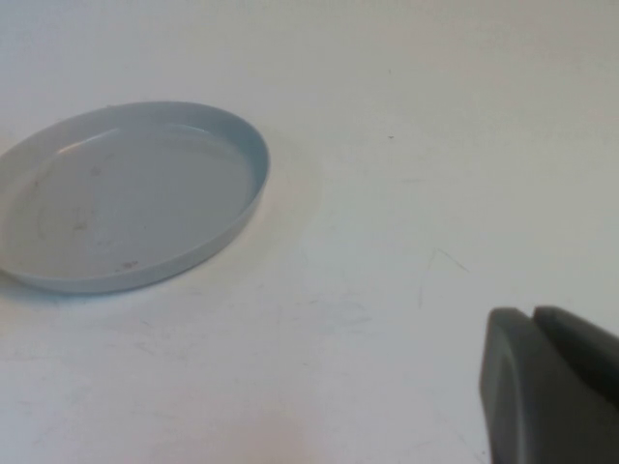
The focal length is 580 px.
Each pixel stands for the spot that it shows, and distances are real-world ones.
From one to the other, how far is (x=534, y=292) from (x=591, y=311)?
0.029m

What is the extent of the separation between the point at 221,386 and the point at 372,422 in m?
0.074

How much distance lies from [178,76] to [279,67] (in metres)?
0.091

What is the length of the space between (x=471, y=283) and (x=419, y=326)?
0.045 metres

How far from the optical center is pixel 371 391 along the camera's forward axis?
10.96 inches

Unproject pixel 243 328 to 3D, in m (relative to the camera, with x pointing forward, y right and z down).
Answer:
(0.308, -0.031, 0.048)

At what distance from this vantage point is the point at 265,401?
0.275 metres

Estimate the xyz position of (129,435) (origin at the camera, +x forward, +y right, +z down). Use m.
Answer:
(0.264, -0.078, 0.089)

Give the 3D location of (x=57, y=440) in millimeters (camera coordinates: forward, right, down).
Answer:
(264, -109, 91)

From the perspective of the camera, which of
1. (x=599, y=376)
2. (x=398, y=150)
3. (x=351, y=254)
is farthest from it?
(x=398, y=150)

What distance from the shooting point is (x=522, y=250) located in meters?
0.347

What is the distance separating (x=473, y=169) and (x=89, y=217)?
0.262 metres

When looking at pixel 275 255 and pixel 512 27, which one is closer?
pixel 275 255

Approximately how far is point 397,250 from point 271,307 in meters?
0.086

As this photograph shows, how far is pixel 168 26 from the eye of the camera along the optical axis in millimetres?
607

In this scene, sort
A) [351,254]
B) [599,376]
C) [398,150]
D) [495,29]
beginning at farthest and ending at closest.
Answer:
1. [495,29]
2. [398,150]
3. [351,254]
4. [599,376]

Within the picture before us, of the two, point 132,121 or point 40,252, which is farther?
point 132,121

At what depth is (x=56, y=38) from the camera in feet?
1.941

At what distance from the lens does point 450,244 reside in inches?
13.90

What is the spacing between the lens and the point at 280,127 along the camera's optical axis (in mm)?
457

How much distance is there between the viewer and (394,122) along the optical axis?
0.459 m

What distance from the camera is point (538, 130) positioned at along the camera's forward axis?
1.466 ft
